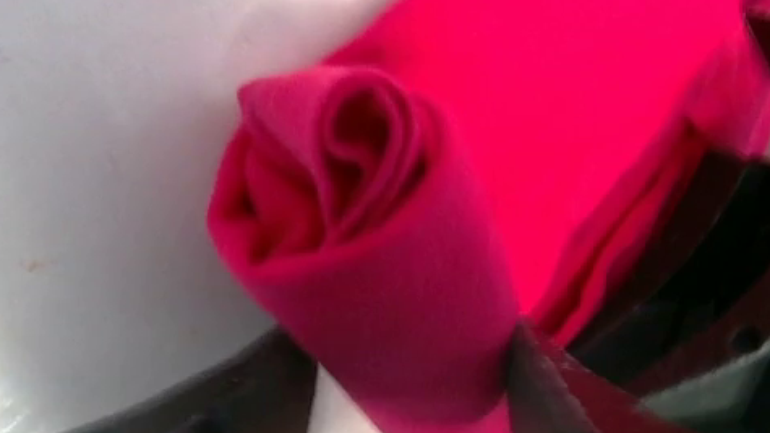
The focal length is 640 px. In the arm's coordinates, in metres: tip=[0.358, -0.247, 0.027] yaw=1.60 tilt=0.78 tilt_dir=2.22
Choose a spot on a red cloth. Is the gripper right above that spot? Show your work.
Red cloth: at (576, 28)
Spot straight below the gripper: (410, 326)
Error right in the image: about 0.057 m
Error up in the image: about 0.061 m
Image right, in the arm's axes = (cos(yaw), sin(yaw)) = (cos(1.60), sin(1.60)) = (-0.029, 1.000)
Image up, in the arm's axes = (-sin(yaw), cos(yaw)) = (-1.000, -0.029)
Move = error right * image right + error up * image up = 0.057 * (-0.029, 1.000) + 0.061 * (-1.000, -0.029) = (-0.063, 0.055) m
Goal = tip + move = (0.358, -0.247) + (-0.063, 0.055) = (0.295, -0.192) m
Distance to move = sqrt((-0.063)^2 + 0.055^2) = 0.084 m
Lined up (within 0.02 m)? 0.084 >= 0.02, so no
